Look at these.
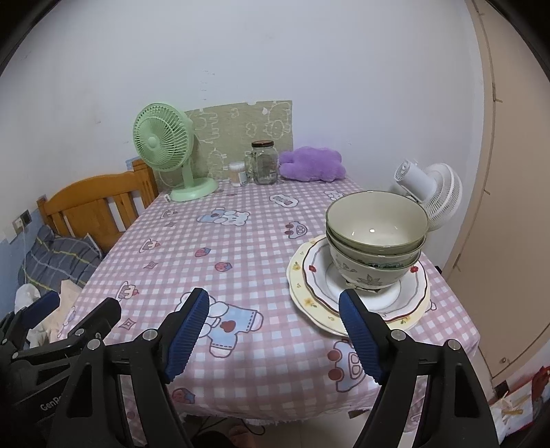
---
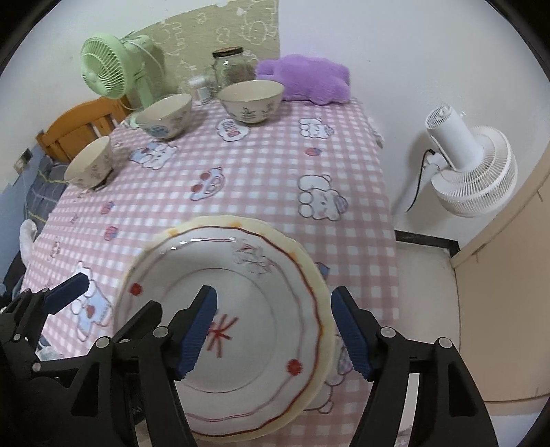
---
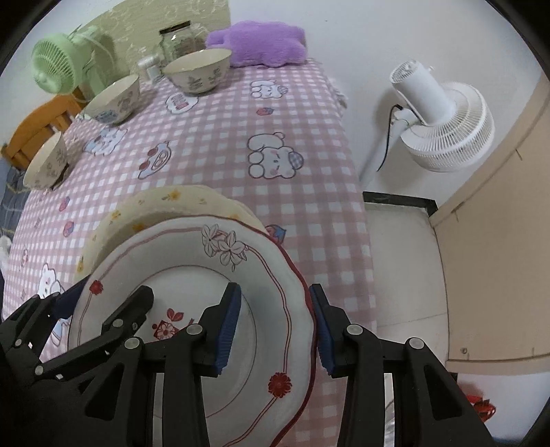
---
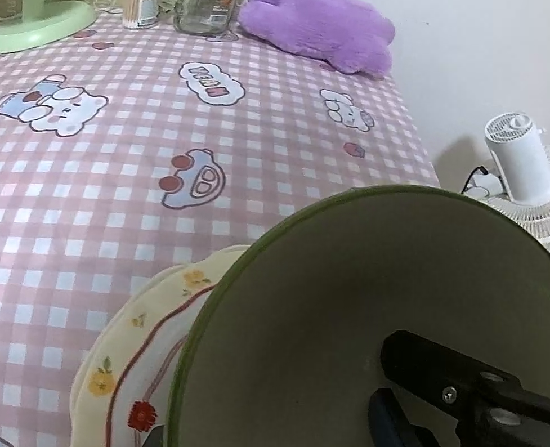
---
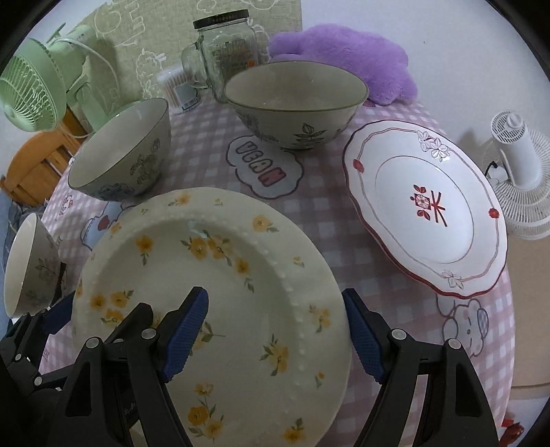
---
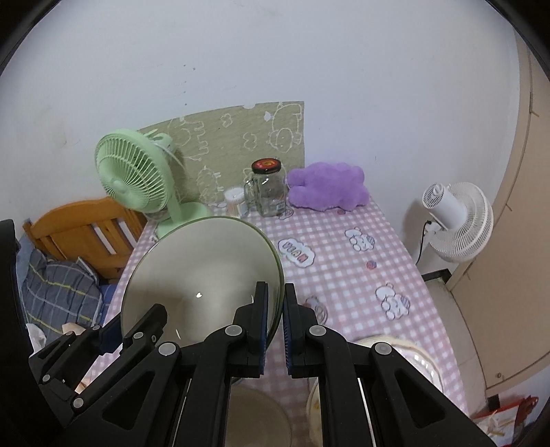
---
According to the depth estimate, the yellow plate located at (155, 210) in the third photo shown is 16.1 centimeters from the camera.
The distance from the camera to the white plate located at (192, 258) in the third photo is 13.9 centimeters.
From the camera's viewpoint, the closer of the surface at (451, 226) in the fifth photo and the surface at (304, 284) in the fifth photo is the surface at (304, 284) in the fifth photo.
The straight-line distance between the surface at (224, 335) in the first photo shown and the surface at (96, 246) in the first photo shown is 103.5 centimeters.
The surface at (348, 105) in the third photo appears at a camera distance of 53.4 centimeters.
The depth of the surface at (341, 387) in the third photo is 13.8 centimeters.
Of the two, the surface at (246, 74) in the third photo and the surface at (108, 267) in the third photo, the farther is the surface at (246, 74) in the third photo.
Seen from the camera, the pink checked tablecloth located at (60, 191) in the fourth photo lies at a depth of 21.8 centimeters.
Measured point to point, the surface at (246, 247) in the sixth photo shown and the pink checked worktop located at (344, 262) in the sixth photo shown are 33.6 centimeters apart.
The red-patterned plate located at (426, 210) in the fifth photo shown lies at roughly 14.9 centimeters from the camera.
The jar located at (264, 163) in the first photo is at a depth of 64.9 centimeters.
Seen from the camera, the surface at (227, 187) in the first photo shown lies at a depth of 69.2 centimeters.
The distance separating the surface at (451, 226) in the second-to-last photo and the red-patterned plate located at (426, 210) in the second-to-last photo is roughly 3.3 centimeters.
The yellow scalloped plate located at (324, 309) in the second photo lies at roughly 14.4 centimeters from the camera.
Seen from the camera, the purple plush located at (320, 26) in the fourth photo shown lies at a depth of 42.3 centimeters.
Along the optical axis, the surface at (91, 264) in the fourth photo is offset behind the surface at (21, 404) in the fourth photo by 6.2 centimeters.
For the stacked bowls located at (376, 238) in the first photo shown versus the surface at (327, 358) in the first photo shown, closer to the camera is the surface at (327, 358) in the first photo shown.
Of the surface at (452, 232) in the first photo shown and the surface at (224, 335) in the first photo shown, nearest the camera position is the surface at (224, 335) in the first photo shown.
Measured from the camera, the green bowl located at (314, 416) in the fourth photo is 9.4 centimeters away.
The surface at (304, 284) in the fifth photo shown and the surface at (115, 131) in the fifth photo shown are 25.7 centimeters apart.
